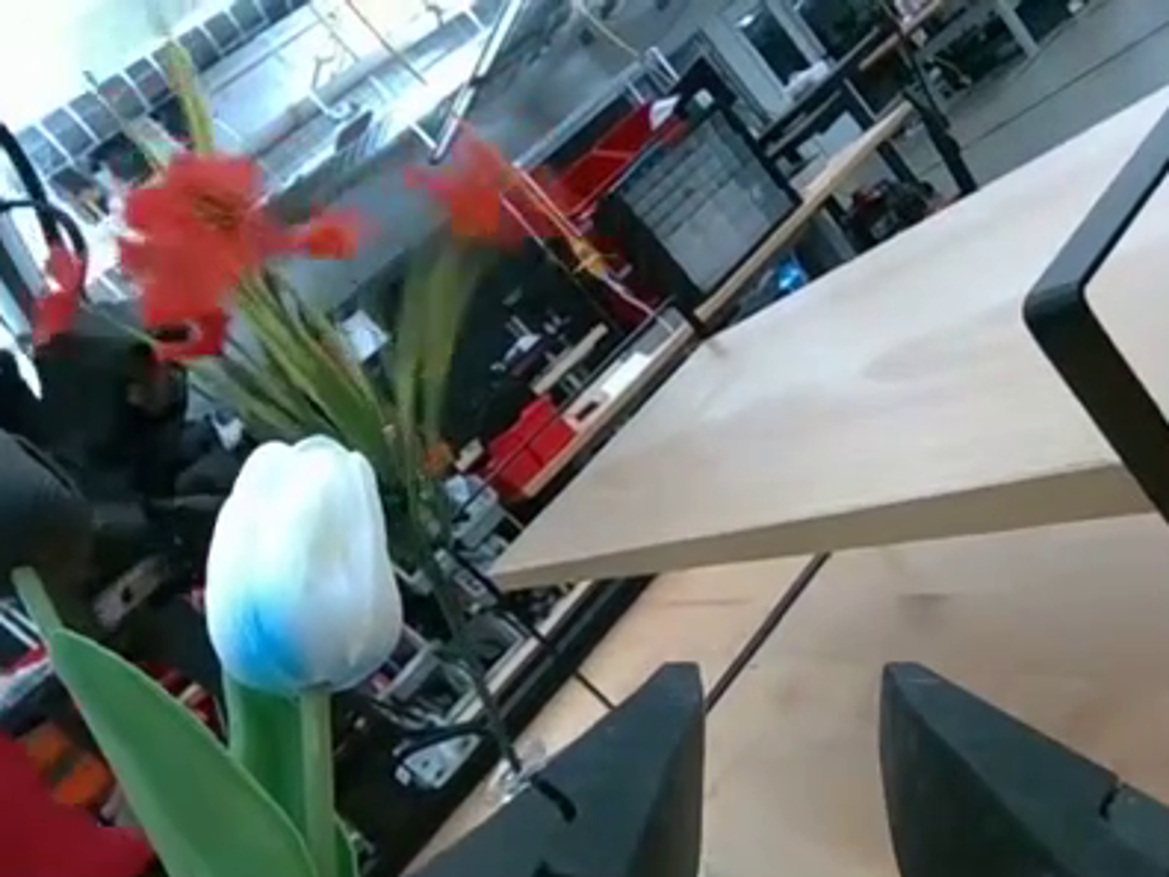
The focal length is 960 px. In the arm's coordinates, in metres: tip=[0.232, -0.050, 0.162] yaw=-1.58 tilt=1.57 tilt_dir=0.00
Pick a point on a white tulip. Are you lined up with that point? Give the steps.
White tulip: pixel (305, 589)
Where the gripper would land if lowered vertically: below the image
Error right in the image ≈ -0.063 m
Error up in the image ≈ 0.052 m
Image right, in the arm's axes = (cos(yaw), sin(yaw)) = (cos(-1.58), sin(-1.58)) = (-0.009, -1.000)
Image up, in the arm's axes = (-sin(yaw), cos(yaw)) = (1.000, -0.009)
Move = error right × image right + error up × image up = -0.063 × (-0.009, -1.000) + 0.052 × (1.000, -0.009) = (0.053, 0.063) m
Goal = tip + move = (0.232, -0.050) + (0.053, 0.063) = (0.285, 0.013) m
Length of the move = √(0.053² + 0.063²) = 0.082 m
Lined up (within 0.02 m)? 0.082 ≥ 0.02, so no
